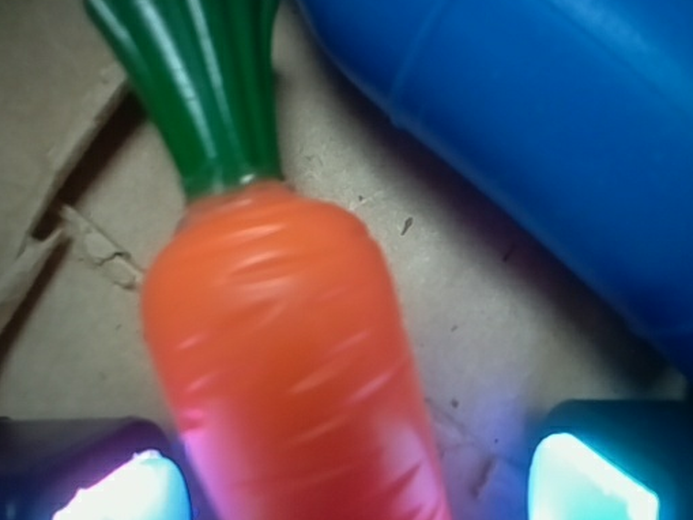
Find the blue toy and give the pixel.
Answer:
(558,135)
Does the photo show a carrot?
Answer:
yes
